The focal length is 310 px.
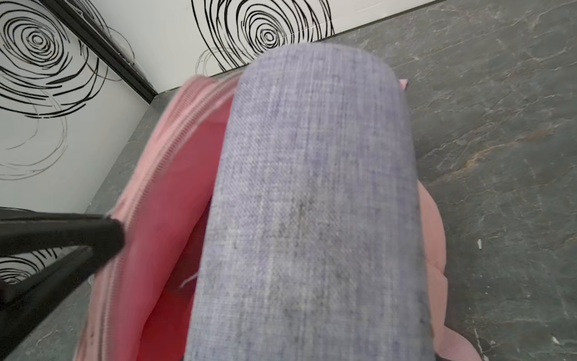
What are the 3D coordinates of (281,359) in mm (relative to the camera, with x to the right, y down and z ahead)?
(-1, 35, 63)

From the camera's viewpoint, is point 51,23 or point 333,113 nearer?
point 333,113

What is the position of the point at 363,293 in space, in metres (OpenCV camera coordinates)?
(0.017, 0.024, 0.068)

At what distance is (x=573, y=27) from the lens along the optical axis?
0.334 metres

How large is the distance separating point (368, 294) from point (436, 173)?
0.297 m

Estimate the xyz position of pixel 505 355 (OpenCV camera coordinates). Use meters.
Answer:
(0.164, 0.124, 0.218)

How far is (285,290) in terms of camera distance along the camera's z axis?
0.224 ft

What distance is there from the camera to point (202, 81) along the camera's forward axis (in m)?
0.200

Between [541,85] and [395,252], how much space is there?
1.197 ft

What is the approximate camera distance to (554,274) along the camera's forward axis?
0.229 m

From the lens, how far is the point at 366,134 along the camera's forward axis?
0.291 ft

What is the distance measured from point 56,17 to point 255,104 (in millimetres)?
905

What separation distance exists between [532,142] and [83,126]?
896mm

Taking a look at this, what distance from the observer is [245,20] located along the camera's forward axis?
2.185 feet

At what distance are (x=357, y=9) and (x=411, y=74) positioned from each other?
22.1cm

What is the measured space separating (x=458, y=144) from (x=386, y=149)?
0.292m

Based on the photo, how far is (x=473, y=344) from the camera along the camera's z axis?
0.232 meters

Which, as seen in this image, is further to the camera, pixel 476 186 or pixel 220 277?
pixel 476 186

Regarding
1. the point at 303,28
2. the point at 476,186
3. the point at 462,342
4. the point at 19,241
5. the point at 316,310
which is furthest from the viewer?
the point at 303,28

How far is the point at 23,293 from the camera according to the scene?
155 mm

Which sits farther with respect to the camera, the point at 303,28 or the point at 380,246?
the point at 303,28

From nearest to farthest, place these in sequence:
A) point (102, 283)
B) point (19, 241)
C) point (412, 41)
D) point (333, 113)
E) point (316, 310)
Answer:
point (316, 310) → point (333, 113) → point (19, 241) → point (102, 283) → point (412, 41)

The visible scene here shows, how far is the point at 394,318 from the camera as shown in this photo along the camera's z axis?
0.067 m
